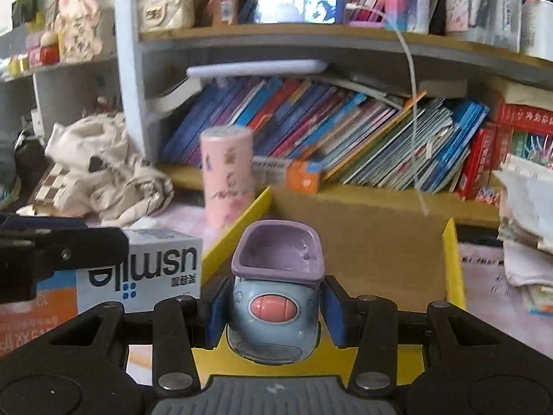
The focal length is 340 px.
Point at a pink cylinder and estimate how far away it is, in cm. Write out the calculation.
Pixel: (226, 146)
Opposite edges: (203, 178), (252, 175)
Apparent size = √((252 - 203)² + (178 - 175)²) = 49 px
Real size ≈ 7.8 cm
Distance from the camera = focal length × real size / apparent size = 340 × 7.8 / 49 = 54.1 cm
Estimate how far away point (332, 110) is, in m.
0.58
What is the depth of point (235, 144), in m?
0.50
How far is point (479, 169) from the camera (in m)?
0.54
